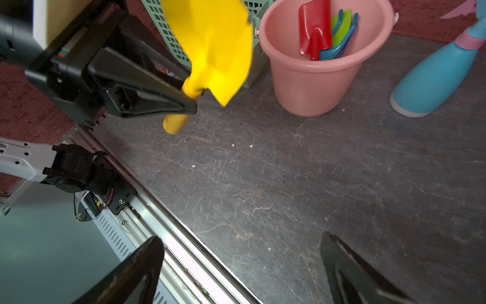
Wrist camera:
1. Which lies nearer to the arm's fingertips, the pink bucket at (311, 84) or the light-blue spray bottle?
the pink bucket
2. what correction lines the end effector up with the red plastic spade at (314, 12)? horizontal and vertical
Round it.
6 inches right / 7 inches up
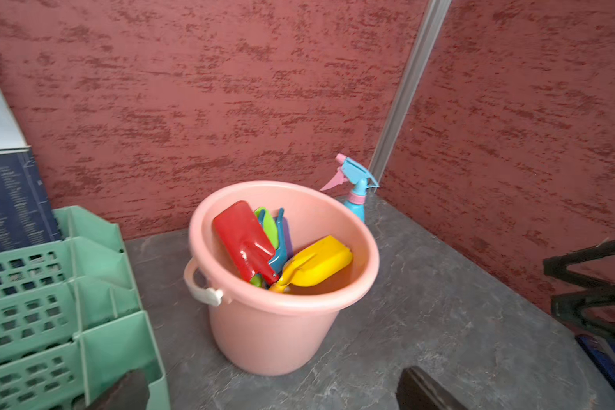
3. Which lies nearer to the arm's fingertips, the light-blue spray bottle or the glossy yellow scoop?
the glossy yellow scoop
